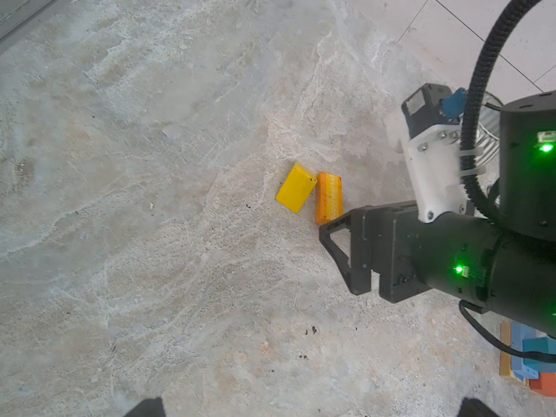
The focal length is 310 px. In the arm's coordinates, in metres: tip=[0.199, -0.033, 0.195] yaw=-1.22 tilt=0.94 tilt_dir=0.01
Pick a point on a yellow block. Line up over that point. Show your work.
Yellow block: pixel (300, 182)
Going straight down, the gripper lands at: (212, 392)
Error right in the picture ≈ 0.066 m
Error up in the picture ≈ 0.186 m
Picture right, in the arm's axes = (cos(yaw), sin(yaw)) = (cos(-1.22), sin(-1.22)) = (0.344, -0.939)
Picture up, in the arm's axes = (-sin(yaw), cos(yaw)) = (0.939, 0.344)
Move = error right × picture right + error up × picture up = 0.066 × (0.344, -0.939) + 0.186 × (0.939, 0.344) = (0.197, 0.002) m
New position = tip + move = (0.199, -0.033) + (0.197, 0.002) = (0.396, -0.031) m
Length of the move = √(0.197² + 0.002²) = 0.197 m
Lined up before moving (within 0.02 m)? 0.197 ≥ 0.02, so no
